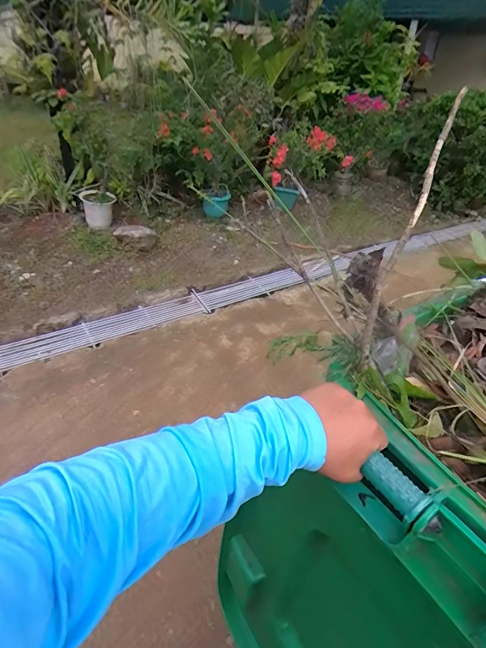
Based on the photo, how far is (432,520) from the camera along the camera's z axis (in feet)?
1.082

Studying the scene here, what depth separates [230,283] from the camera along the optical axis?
2.517 metres

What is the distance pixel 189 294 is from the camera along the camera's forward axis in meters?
2.364

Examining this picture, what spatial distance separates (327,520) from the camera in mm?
609

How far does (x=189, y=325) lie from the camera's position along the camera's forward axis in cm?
215.7

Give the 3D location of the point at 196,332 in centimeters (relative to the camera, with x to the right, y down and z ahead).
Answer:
(-25.9, 4.8, 211.1)

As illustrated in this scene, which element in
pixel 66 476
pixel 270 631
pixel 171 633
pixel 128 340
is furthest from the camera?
pixel 128 340

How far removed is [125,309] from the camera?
7.142 ft

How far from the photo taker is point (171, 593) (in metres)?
1.118

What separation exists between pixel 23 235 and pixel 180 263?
1.010 m

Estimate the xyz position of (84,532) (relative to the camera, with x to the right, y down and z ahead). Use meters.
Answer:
(-0.114, 0.149, 0.269)

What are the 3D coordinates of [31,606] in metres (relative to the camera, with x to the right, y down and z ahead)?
(-0.124, 0.167, 0.221)

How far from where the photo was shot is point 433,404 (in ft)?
1.658

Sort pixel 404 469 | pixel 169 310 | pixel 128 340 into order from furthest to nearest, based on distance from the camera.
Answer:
pixel 169 310 → pixel 128 340 → pixel 404 469

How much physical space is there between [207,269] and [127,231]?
599 millimetres

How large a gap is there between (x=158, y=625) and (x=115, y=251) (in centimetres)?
200.4

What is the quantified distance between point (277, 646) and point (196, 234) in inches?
100.11

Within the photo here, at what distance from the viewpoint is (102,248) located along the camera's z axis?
2438mm

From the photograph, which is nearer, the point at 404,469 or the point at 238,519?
the point at 404,469

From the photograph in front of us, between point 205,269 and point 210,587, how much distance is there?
185.1 cm

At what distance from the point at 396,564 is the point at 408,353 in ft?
0.970

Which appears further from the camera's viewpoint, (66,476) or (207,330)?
(207,330)

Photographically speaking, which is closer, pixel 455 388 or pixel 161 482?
pixel 161 482
